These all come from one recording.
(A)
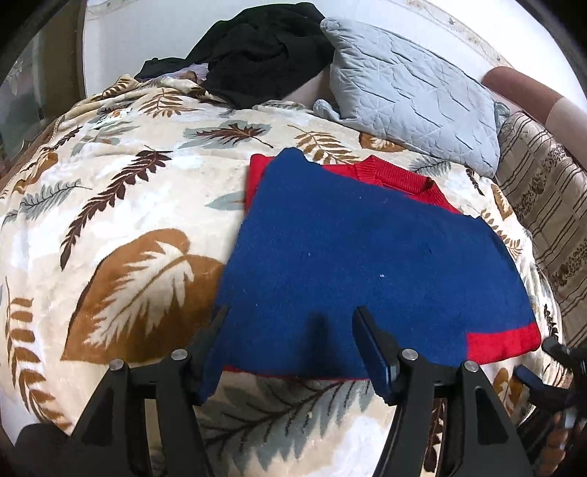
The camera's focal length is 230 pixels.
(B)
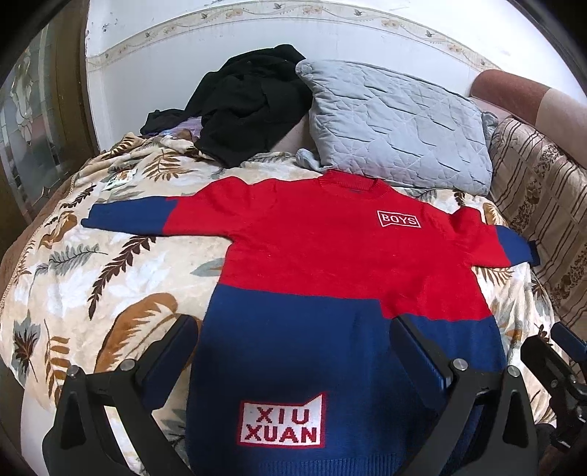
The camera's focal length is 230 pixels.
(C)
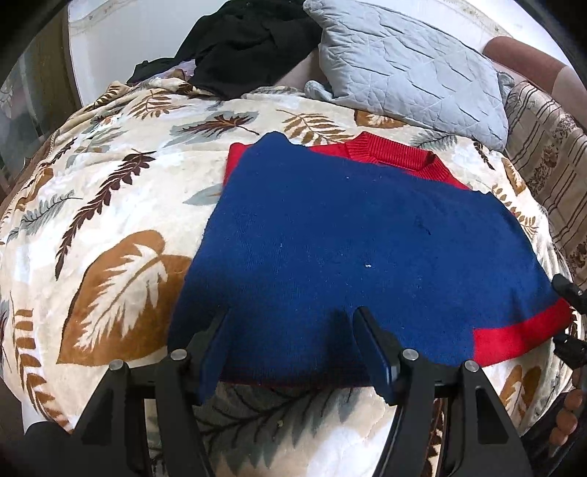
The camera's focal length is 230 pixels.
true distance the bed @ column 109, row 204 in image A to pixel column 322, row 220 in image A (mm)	229
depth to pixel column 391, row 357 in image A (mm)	71
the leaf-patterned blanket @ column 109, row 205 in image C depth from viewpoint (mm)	189
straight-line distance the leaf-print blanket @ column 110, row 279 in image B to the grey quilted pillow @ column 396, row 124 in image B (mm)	641
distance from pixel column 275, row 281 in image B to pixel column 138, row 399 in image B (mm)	231
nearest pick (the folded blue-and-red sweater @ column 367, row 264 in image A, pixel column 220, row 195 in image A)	folded blue-and-red sweater @ column 367, row 264 in image A
